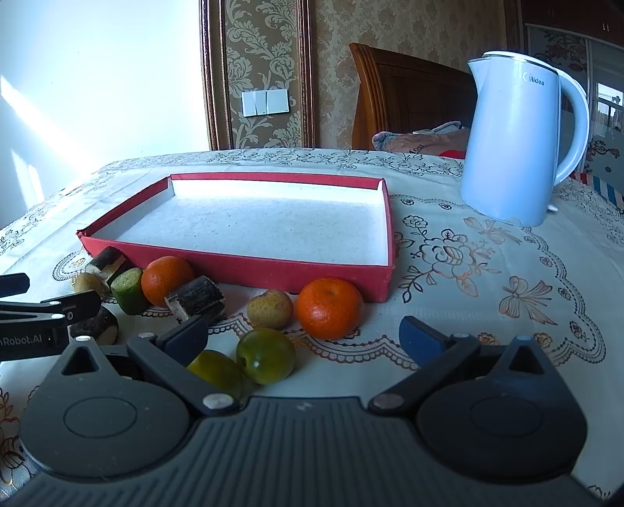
[INFO] point-to-point distance the pale blue electric kettle seen at x=518, y=140–pixel x=371, y=142: 92.2 cm
[INFO] point-to-point distance the shallow red tray seen at x=249, y=269–pixel x=357, y=369: 10.7 cm
[INFO] point-to-point distance pixel x=507, y=227–pixel x=263, y=314: 32.1 cm
